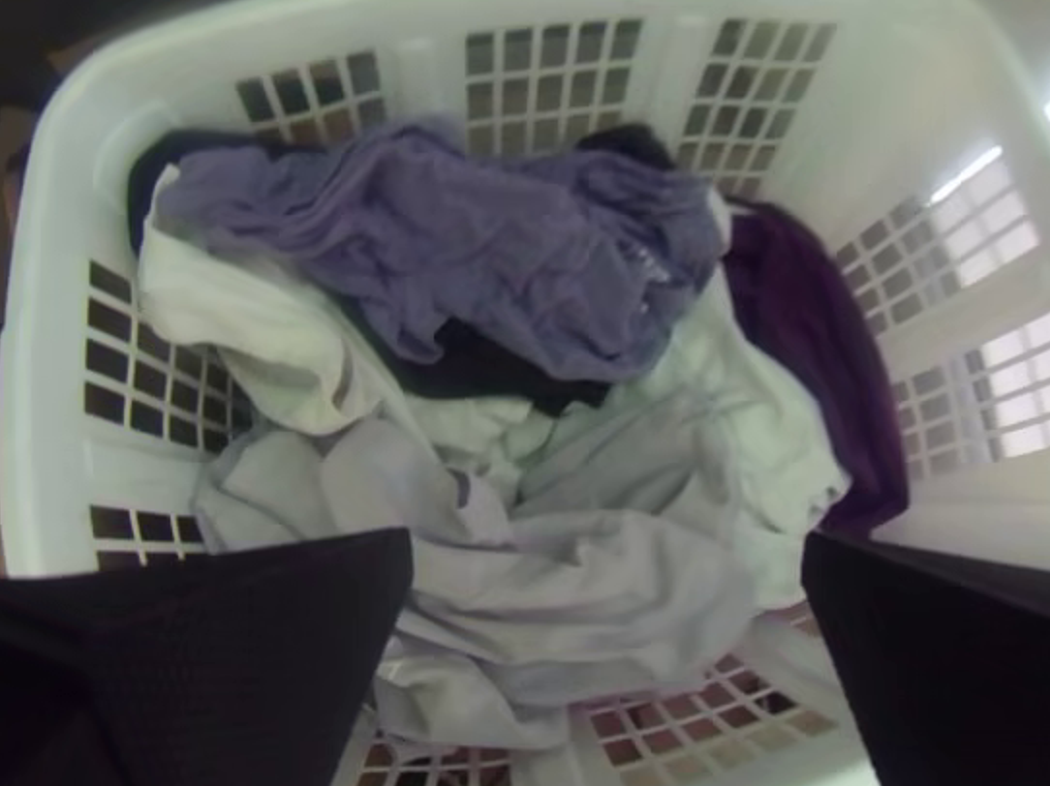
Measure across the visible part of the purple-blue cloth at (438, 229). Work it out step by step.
Physical span ≈ 12.7 cm
Endpoints: (416, 365), (454, 139)
Apparent span = √((454 - 416)² + (365 - 139)²) = 229 px
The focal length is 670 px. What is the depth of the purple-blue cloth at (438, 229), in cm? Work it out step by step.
Distance from the camera = focal length × physical span / apparent span = 670 × 12.7 / 229 = 37.2 cm
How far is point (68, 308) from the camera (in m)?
0.238
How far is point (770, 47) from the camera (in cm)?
38.0
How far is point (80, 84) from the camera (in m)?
0.245
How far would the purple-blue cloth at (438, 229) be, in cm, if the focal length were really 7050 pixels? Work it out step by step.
Distance from the camera = focal length × physical span / apparent span = 7050 × 12.7 / 229 = 391.0 cm
